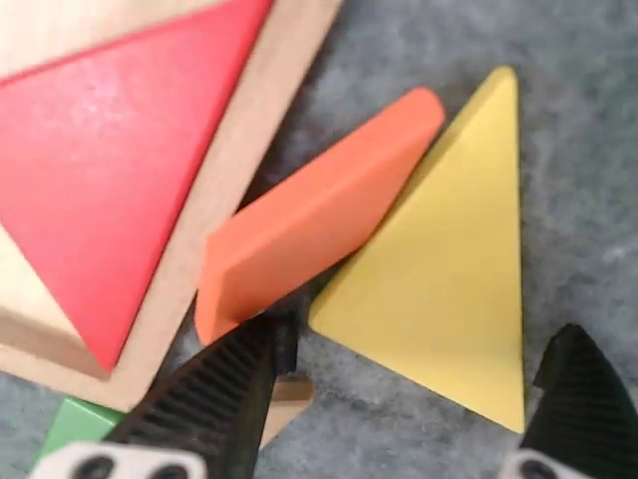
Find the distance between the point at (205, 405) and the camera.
0.085 meters.
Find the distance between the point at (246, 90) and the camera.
0.079 meters.
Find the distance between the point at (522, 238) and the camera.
0.099 meters.
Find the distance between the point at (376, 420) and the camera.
0.130 meters.
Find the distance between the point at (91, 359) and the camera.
0.119 meters.
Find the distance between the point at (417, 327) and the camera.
0.104 meters.
